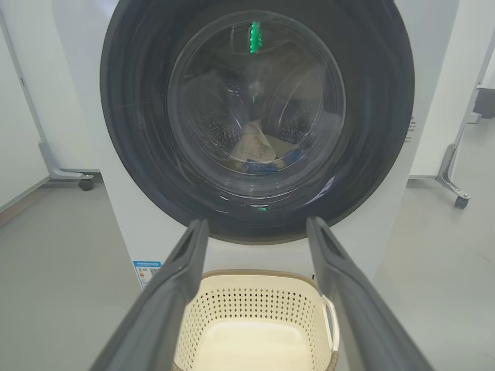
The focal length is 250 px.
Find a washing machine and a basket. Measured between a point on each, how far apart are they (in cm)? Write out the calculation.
Washing machine: pixel (201, 91), depth ≈ 42.3 cm
Basket: pixel (256, 318), depth ≈ 54.1 cm
Offset across the image ≈ 45.3 cm
Depth offset = 54.1 - 42.3 = 11.8 cm
Total distance = √(offset across the image² + depth offset²) = √(45.3² + 11.8²) = 46.8 cm
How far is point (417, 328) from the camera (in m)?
0.643
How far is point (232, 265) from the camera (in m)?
0.553
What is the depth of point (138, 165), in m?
0.421
